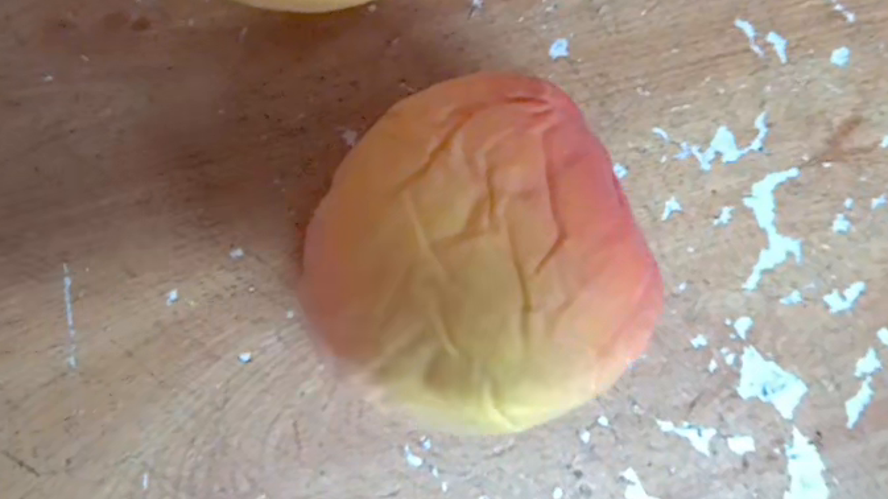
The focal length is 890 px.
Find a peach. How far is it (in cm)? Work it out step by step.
Pixel: (484, 289)
Edge pixels: (399, 104), (539, 423)
Size in pixels = sqrt((539 - 399)^2 + (423 - 104)^2) = 348 px
True size: about 6.2 cm
Depth = focal length * true size / size in pixels = 890 * 6.2 / 348 = 15.9 cm
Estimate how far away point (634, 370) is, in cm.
23.5
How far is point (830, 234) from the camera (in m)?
0.256
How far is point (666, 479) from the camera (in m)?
0.237
